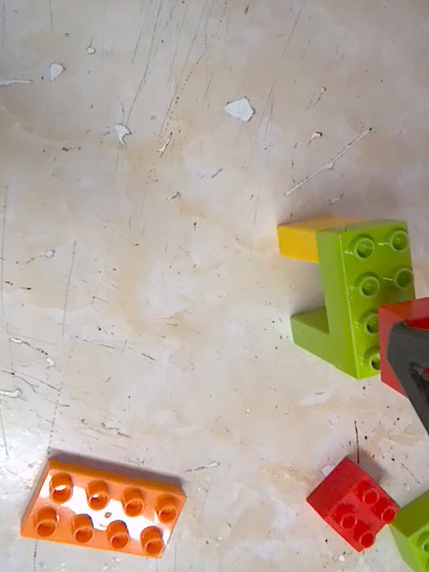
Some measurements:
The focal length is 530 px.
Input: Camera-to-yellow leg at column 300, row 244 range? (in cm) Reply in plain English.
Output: The yellow leg at column 300, row 244 lies at roughly 24.5 cm from the camera.
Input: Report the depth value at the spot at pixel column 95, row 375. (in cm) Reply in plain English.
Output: The spot at pixel column 95, row 375 lies at roughly 24.8 cm from the camera.
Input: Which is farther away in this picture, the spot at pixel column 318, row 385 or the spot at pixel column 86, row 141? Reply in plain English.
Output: Of the pair the spot at pixel column 318, row 385 and the spot at pixel column 86, row 141, the one farther out is the spot at pixel column 318, row 385.
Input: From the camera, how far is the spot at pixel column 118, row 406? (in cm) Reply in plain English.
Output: Looking through the camera, the spot at pixel column 118, row 406 is about 25.4 cm away.
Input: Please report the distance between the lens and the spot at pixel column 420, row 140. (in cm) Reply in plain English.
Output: The range from the camera to the spot at pixel column 420, row 140 is 28.0 cm.
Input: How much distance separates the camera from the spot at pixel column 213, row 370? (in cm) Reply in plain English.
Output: The range from the camera to the spot at pixel column 213, row 370 is 26.6 cm.
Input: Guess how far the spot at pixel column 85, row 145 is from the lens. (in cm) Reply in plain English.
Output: The z-distance from the camera to the spot at pixel column 85, row 145 is 22.9 cm.
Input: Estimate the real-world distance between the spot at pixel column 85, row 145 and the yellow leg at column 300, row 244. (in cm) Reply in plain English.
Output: The 3D distance between the spot at pixel column 85, row 145 and the yellow leg at column 300, row 244 comes to 10.2 cm.
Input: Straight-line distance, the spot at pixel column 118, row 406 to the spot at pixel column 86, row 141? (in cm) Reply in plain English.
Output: The distance from the spot at pixel column 118, row 406 to the spot at pixel column 86, row 141 is 12.3 cm.
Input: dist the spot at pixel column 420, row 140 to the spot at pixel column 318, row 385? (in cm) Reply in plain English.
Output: The distance separating the spot at pixel column 420, row 140 and the spot at pixel column 318, row 385 is roughly 14.3 cm.
